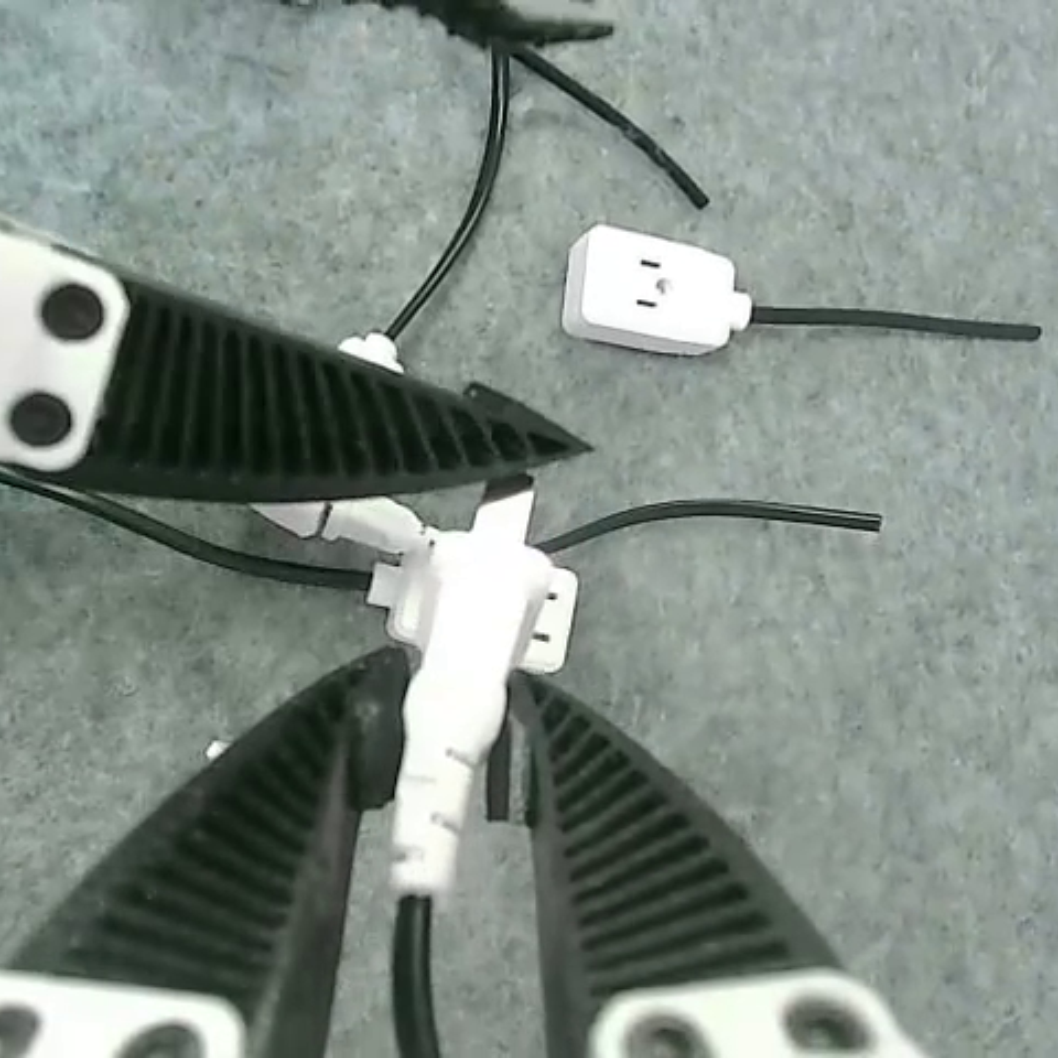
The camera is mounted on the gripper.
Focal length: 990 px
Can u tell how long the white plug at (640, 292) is 5.9 centimeters
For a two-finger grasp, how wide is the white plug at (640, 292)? 3.3 centimeters
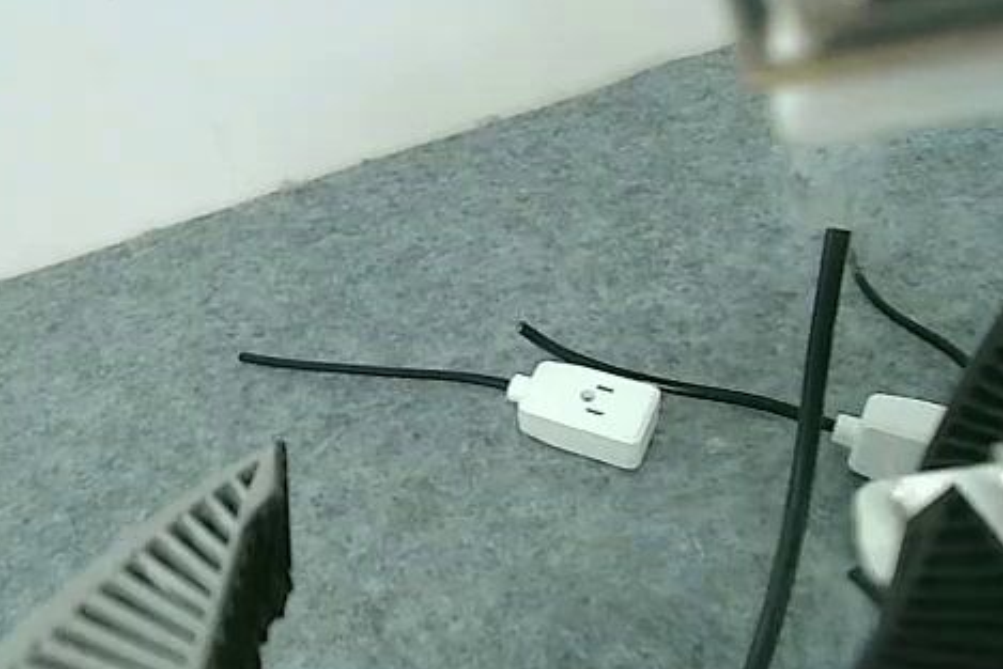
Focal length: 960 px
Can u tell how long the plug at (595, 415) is 5.8 centimeters
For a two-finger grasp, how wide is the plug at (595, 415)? 3.3 centimeters
